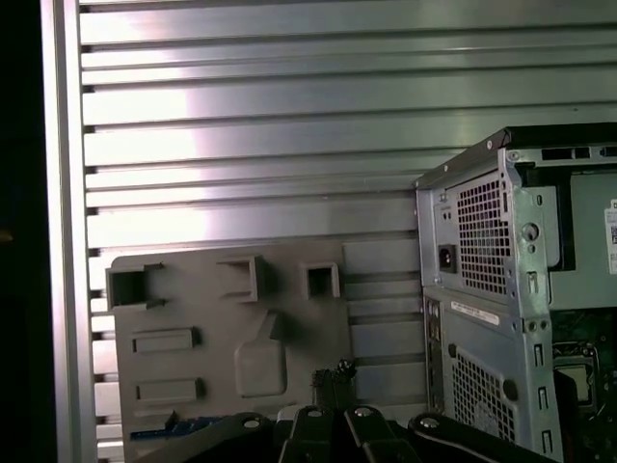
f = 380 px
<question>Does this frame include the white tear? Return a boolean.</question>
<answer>False</answer>
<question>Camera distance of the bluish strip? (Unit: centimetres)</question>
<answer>~32.8cm.</answer>
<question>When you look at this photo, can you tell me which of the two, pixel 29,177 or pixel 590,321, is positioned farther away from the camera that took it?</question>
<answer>Pixel 29,177.</answer>
